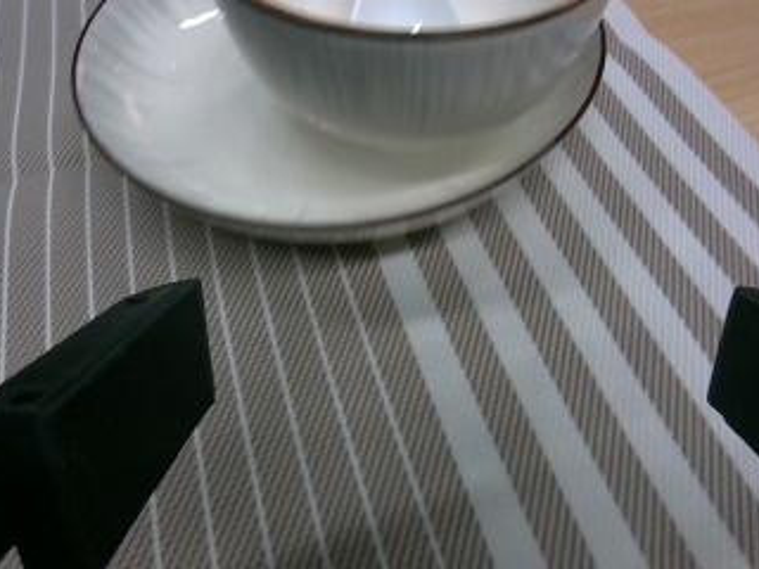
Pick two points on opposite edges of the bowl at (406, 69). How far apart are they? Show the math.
Actual span ~ 8.2 cm
Edge pixels: (257, 68), (568, 68)
Span in pixels = 568 - 257 = 311 px
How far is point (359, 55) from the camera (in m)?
0.113
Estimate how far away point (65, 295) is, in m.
0.160
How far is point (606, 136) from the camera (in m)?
0.195
